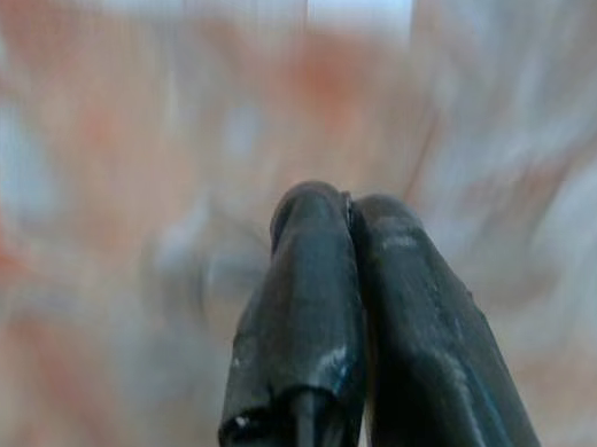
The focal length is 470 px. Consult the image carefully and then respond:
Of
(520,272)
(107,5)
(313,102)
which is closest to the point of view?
(107,5)

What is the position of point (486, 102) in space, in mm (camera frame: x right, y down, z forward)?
(68, -44, 166)

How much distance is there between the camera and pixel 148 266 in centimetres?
16.5

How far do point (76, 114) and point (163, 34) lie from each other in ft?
0.12

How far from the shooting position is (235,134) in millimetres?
152

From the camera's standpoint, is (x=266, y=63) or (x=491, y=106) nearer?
(x=266, y=63)

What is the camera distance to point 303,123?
0.16 metres

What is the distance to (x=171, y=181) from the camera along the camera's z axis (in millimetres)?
154

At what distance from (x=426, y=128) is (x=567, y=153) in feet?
0.21

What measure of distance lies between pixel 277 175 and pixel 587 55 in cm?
12.1

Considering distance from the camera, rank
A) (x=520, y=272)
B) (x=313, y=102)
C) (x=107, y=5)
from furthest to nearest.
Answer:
(x=520, y=272), (x=313, y=102), (x=107, y=5)

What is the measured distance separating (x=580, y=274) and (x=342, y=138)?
14.0 cm

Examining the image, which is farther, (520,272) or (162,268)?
(520,272)

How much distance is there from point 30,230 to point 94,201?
2.3 centimetres

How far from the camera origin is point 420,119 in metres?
0.16

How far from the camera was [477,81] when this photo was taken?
0.16 meters

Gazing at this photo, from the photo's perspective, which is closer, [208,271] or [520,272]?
[208,271]

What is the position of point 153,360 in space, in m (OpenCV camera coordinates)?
(-0.057, 0.054, 0.183)

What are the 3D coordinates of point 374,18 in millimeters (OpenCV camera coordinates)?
(24, -65, 146)

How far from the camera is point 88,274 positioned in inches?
6.42

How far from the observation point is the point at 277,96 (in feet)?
0.49

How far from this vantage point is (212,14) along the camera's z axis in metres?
0.13

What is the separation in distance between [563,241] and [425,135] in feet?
0.29
